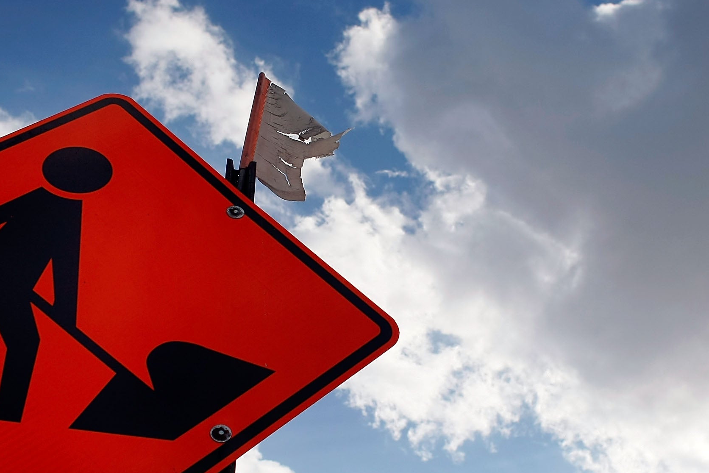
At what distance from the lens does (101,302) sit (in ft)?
7.70

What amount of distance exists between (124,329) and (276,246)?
0.69 m

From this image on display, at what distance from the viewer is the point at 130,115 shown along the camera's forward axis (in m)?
3.10

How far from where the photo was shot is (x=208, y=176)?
2927mm

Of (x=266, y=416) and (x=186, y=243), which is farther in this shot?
(x=186, y=243)

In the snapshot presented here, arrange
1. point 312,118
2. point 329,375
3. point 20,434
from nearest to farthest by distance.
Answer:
point 20,434 < point 329,375 < point 312,118

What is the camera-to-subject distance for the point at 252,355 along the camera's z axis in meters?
2.35

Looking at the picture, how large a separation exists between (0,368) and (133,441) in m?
0.47

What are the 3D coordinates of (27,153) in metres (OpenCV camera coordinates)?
(-1.33, -0.33, 2.83)

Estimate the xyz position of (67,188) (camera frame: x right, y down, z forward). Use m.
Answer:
(-1.13, -0.19, 2.73)

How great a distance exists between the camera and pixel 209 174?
2.94 metres

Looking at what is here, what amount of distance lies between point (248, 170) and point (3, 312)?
4.77 feet

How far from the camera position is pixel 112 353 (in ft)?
7.29

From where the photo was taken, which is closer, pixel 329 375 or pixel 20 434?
pixel 20 434

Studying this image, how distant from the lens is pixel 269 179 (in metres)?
3.56

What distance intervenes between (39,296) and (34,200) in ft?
1.62

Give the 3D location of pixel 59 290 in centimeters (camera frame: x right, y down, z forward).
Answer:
(-101, 19, 235)

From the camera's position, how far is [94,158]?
9.46ft

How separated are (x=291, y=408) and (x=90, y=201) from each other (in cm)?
116

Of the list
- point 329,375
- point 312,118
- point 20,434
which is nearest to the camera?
point 20,434

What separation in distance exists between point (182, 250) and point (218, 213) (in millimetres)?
256

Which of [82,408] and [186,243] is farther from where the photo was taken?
[186,243]

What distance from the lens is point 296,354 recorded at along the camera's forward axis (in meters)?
2.40
